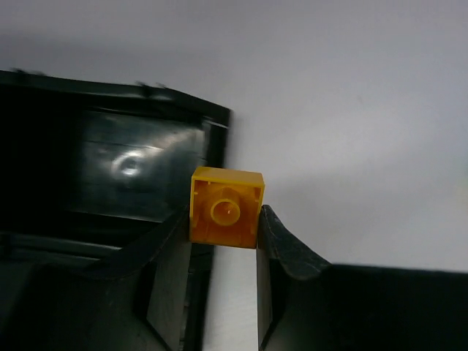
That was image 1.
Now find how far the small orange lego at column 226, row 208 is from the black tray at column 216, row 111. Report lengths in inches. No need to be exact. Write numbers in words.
five inches
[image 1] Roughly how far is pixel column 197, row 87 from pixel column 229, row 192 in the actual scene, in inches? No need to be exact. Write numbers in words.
seven inches
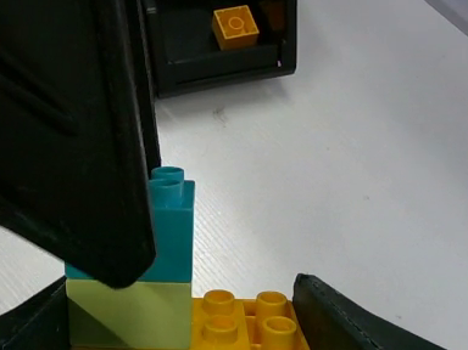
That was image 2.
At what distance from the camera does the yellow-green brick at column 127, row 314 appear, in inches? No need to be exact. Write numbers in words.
five inches
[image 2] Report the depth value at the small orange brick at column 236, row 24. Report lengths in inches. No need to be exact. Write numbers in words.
seventeen inches
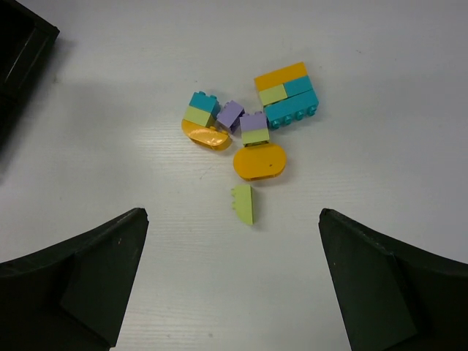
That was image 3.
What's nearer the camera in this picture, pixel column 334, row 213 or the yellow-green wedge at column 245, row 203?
pixel column 334, row 213
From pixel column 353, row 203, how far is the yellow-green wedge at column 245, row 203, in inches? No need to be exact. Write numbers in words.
five inches
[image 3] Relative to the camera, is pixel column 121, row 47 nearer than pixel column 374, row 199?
no
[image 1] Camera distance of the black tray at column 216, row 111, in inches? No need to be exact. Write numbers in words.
nine inches
